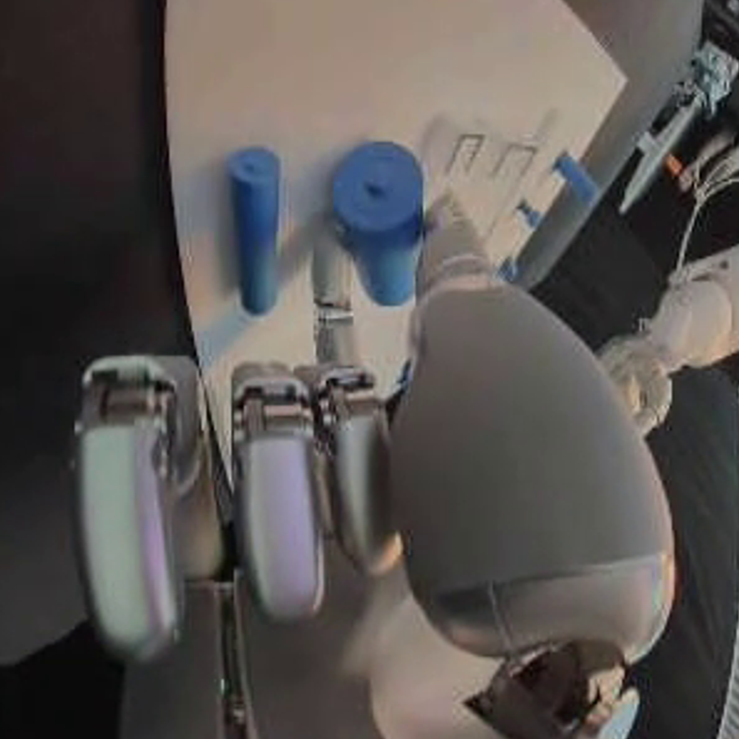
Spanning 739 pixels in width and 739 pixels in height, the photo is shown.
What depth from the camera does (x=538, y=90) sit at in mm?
156

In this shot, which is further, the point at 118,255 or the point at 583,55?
the point at 583,55

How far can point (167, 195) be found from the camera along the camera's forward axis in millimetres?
86

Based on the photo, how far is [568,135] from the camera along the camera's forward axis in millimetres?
225

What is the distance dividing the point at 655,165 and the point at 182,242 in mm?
1870

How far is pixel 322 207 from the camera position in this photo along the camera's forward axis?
0.422 ft

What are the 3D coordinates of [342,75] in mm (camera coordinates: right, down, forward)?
(-10, -74, 90)

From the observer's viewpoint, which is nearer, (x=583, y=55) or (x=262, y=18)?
(x=262, y=18)

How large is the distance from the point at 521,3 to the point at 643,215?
2368 millimetres

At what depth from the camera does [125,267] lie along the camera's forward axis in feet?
0.300

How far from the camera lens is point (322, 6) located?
7.0cm

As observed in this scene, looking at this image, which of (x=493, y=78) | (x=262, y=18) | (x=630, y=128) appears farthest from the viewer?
(x=630, y=128)

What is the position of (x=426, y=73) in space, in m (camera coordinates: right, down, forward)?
(0.020, -0.091, 0.107)

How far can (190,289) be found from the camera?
111 millimetres

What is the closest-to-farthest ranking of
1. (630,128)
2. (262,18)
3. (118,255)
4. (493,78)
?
(262,18)
(118,255)
(493,78)
(630,128)

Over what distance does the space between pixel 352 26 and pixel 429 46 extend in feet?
0.119

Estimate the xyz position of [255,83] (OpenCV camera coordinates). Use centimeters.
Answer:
(-3.3, -6.2, 7.6)

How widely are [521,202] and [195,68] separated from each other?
25.5 centimetres

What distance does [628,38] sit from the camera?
17.1 centimetres

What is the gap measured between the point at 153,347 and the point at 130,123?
0.247ft

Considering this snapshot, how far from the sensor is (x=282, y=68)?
78mm

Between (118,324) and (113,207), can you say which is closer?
(113,207)

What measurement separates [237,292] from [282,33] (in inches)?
3.19
